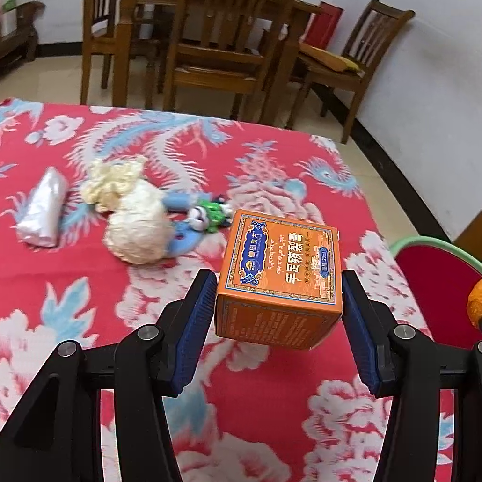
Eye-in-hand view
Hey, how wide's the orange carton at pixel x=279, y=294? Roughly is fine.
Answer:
5 centimetres.
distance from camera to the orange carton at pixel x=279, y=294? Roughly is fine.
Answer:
10 centimetres.
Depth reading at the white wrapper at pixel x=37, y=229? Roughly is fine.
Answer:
17 centimetres.
